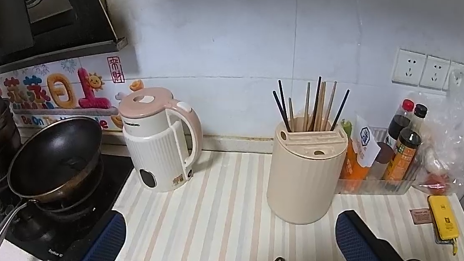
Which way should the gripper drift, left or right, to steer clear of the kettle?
Right
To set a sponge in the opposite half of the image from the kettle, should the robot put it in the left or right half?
Right
